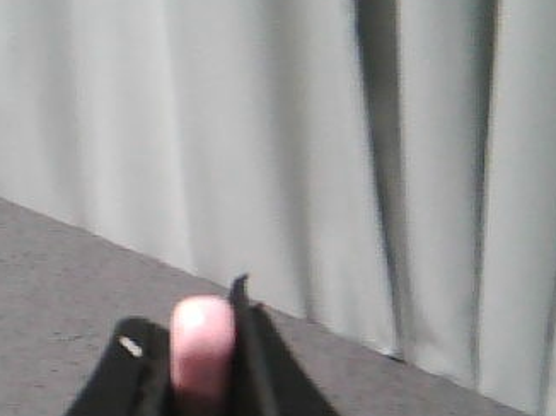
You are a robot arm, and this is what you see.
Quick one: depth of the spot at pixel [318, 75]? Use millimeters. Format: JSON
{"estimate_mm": 618}

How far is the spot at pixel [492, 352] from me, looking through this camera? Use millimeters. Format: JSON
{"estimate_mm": 675}

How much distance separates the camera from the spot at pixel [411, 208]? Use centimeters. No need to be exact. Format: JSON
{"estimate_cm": 64}

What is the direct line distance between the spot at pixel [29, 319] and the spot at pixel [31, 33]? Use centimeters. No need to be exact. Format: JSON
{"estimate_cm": 26}

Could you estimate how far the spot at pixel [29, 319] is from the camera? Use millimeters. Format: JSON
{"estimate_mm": 731}

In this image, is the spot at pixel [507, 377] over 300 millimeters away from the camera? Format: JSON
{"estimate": true}

